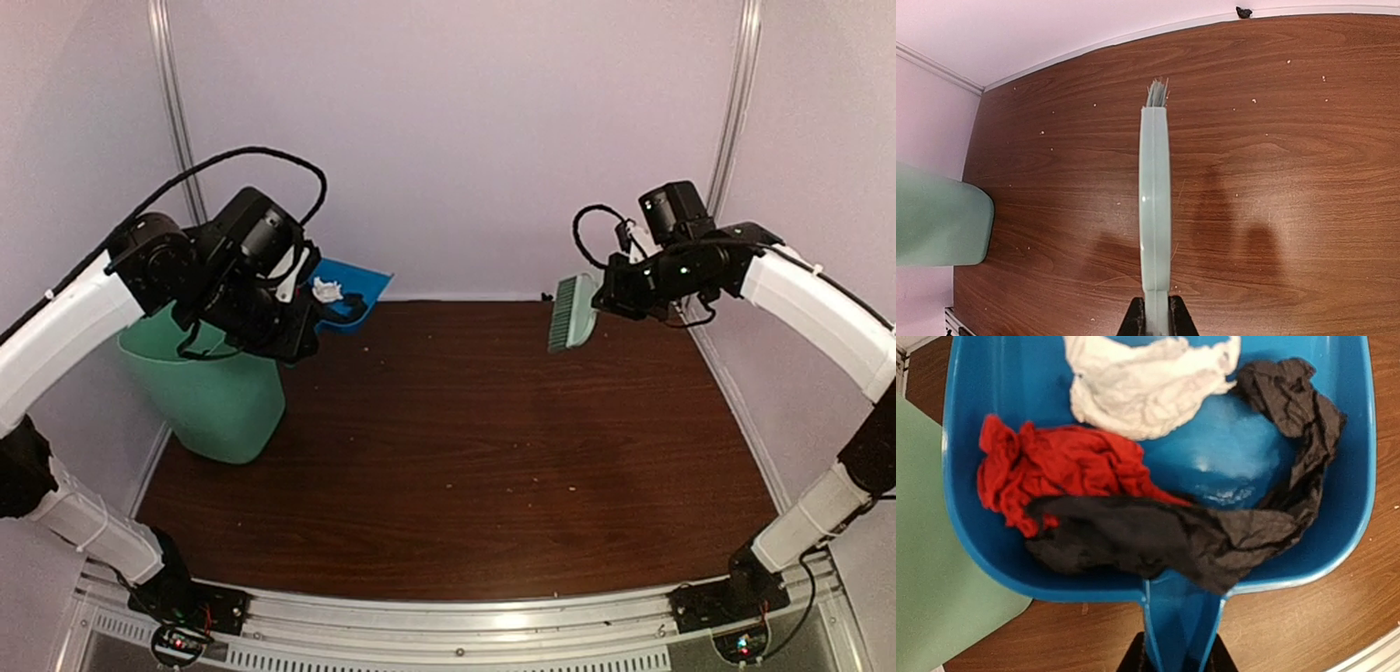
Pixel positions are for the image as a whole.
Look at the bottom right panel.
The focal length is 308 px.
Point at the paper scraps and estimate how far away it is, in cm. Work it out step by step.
Pixel: (1143, 382)
Opposite edges: (1132, 440), (1148, 345)
Size in pixels = √((1148 − 1132)² + (440 − 345)²) = 96 px
Actual size ≈ 2.4 cm
Distance = focal length × actual size ÷ size in pixels = 308 × 2.4 ÷ 96 = 7.7 cm
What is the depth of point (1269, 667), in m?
0.345
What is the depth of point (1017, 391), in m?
0.077
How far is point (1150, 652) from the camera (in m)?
0.071
